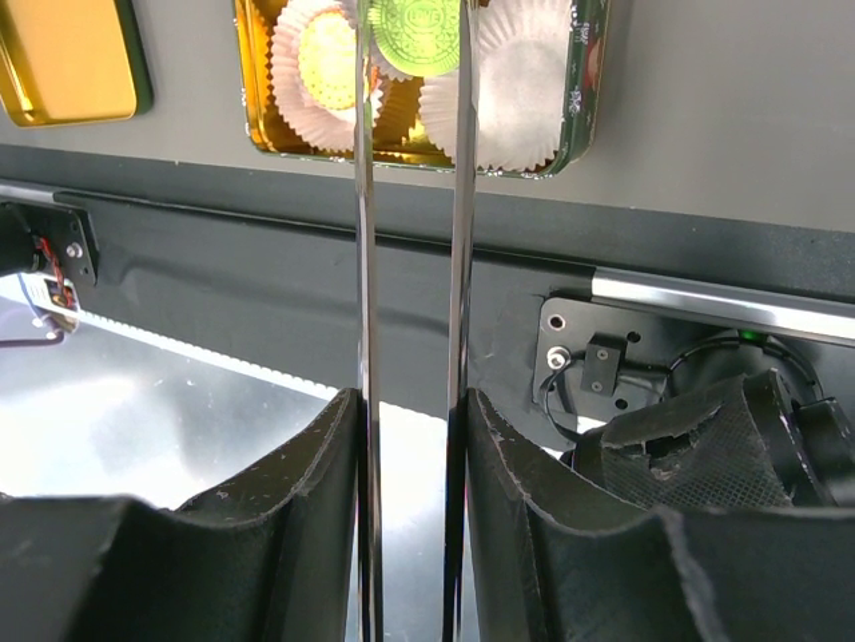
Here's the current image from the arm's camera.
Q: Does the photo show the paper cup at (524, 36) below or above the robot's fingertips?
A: Above.
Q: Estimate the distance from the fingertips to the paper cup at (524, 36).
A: 18.0 centimeters.
